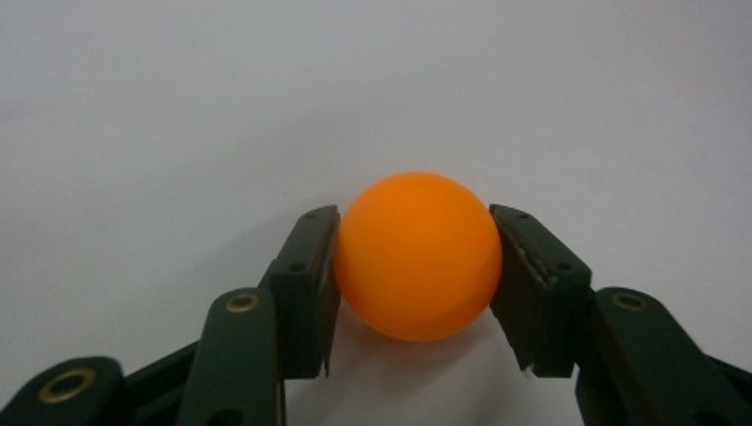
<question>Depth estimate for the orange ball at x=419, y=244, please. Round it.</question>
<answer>That's 0.08 meters.</answer>
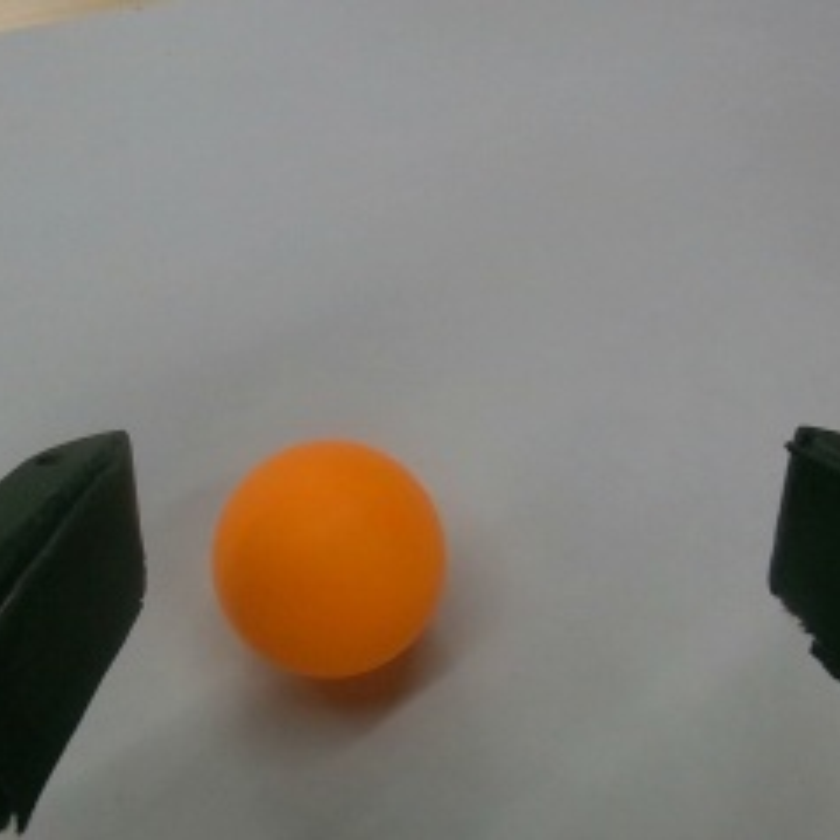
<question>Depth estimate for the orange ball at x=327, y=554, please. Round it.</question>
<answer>That's 0.12 meters.</answer>
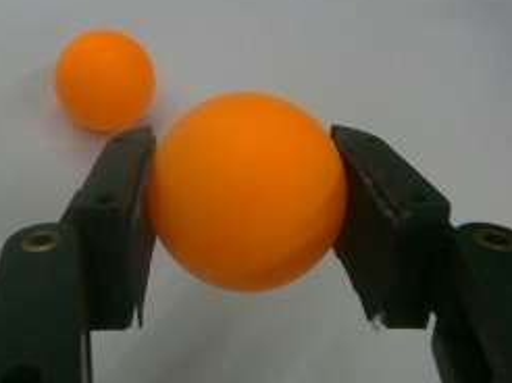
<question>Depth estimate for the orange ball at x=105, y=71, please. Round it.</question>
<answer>That's 0.17 meters.</answer>
